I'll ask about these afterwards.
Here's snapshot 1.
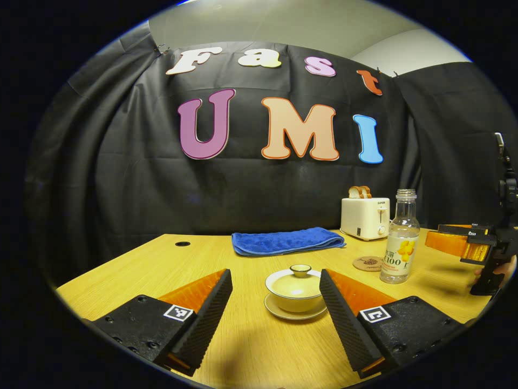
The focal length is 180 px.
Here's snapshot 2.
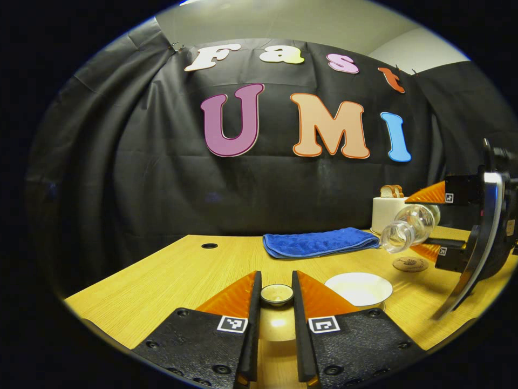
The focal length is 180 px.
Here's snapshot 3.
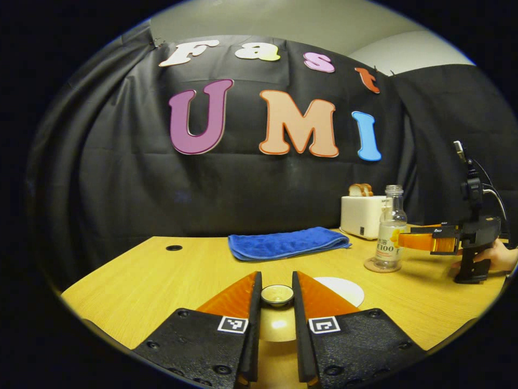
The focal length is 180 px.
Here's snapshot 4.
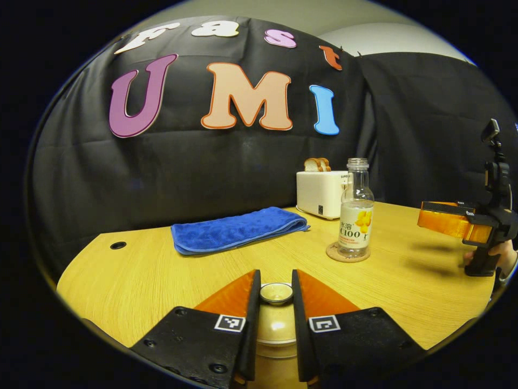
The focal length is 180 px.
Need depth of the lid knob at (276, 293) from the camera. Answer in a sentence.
The camera depth at the lid knob at (276, 293) is 4.3 inches.

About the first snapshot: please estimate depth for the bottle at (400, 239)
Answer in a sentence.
From the lens, the bottle at (400, 239) is about 7.6 inches away.

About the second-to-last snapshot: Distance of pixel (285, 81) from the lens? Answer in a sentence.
Seen from the camera, pixel (285, 81) lies at a depth of 23.6 inches.

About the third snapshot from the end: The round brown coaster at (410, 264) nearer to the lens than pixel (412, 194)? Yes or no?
Yes.

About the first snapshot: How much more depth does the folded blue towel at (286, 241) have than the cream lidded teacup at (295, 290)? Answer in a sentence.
The distance from the camera to the folded blue towel at (286, 241) exceeds that to the cream lidded teacup at (295, 290) by 12.2 inches.

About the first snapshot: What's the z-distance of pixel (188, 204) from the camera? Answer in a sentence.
The range from the camera to pixel (188, 204) is 25.3 inches.

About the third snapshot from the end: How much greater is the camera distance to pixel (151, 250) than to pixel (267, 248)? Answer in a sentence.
Along the optical axis, pixel (151, 250) is offset behind pixel (267, 248) by 7.2 inches.

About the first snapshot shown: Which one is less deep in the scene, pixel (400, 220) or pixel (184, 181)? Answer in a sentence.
Between pixel (400, 220) and pixel (184, 181), the lens is nearest to pixel (400, 220).

